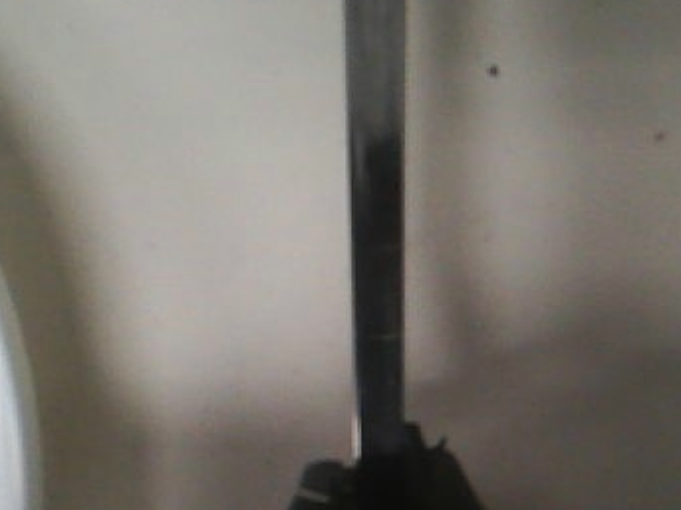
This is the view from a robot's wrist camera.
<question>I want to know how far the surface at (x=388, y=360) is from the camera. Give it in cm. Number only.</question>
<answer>11.2</answer>
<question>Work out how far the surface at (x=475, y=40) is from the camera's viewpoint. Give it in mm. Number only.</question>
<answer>139</answer>
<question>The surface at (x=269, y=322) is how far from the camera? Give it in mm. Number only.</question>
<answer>145</answer>
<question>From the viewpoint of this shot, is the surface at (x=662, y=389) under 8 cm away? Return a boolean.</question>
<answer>false</answer>
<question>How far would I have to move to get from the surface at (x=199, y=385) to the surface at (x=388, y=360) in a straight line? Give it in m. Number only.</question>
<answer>0.045</answer>
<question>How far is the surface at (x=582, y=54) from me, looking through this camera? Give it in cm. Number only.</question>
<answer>13.6</answer>
